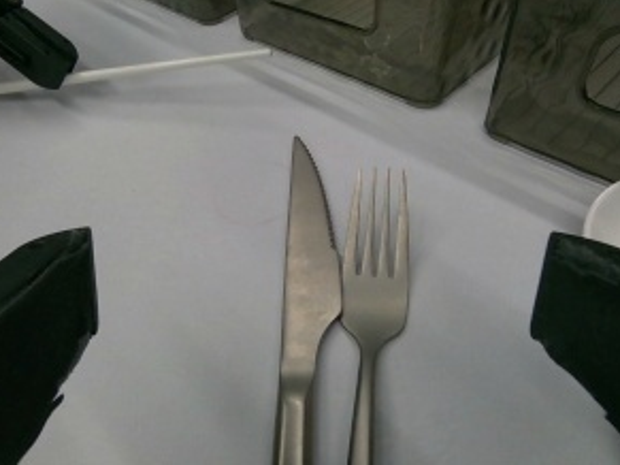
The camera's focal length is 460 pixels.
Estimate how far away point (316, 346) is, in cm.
15.2
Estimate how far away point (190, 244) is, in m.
0.192
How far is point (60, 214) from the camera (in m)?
0.216
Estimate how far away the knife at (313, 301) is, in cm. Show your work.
Real size: about 1.9 cm
Edges: (285, 300), (340, 303)
Apparent size = sqrt((340 - 285)^2 + (303 - 300)^2) = 55 px
Depth = focal length * real size / apparent size = 460 * 1.9 / 55 = 15.9 cm
